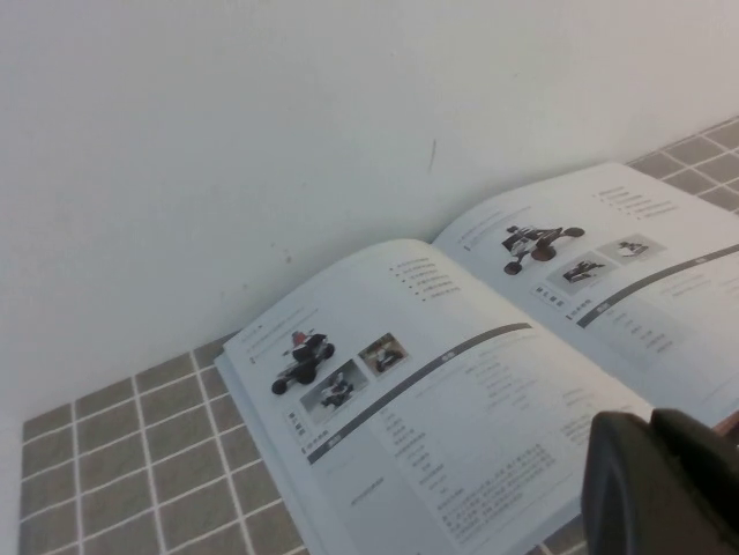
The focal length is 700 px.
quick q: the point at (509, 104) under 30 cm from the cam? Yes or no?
no

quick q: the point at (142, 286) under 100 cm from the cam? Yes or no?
yes

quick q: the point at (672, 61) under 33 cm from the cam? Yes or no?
no

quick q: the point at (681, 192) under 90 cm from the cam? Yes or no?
yes

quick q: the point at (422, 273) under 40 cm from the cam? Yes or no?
no

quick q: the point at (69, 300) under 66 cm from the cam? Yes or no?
yes

